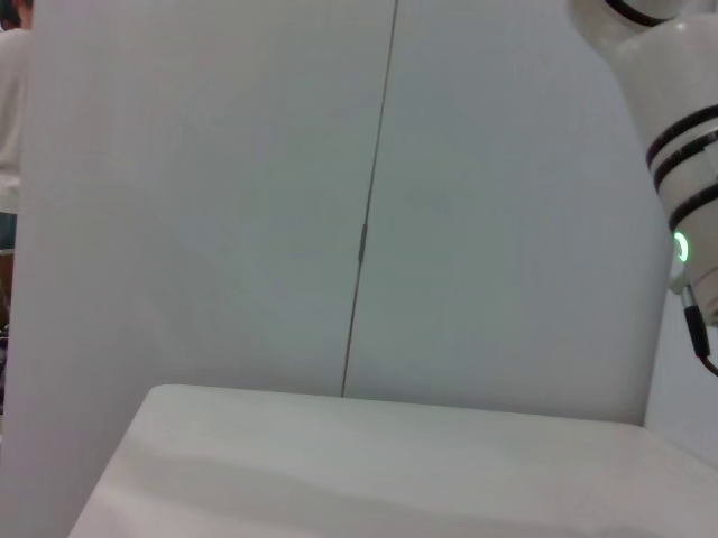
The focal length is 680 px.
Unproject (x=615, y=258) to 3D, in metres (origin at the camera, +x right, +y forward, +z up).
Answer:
(0.340, 0.934, 0.017)

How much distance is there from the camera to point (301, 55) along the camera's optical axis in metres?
0.843

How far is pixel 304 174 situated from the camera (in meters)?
0.864

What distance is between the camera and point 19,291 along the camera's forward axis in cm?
84.4

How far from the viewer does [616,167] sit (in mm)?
918

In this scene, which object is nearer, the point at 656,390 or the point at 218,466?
the point at 218,466

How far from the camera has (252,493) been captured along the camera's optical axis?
0.599 meters

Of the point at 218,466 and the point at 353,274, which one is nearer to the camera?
the point at 218,466

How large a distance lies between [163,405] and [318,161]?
34.8 cm

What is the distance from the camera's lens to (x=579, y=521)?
61.0cm

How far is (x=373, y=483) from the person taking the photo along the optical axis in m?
0.642

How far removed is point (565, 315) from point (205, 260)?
19.24 inches

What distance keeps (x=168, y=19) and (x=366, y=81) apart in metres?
0.247

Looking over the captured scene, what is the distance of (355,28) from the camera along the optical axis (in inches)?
33.33

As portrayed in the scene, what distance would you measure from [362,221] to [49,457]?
498 millimetres

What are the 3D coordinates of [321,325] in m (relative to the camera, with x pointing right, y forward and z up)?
(-0.060, 0.894, -0.072)

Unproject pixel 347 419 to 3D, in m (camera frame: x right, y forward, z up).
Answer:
(-0.023, 0.807, -0.177)

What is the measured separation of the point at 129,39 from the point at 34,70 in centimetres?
11.9

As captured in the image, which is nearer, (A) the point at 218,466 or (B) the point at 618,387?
(A) the point at 218,466

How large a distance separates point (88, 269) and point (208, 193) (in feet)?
0.576

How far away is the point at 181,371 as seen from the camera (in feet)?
2.886
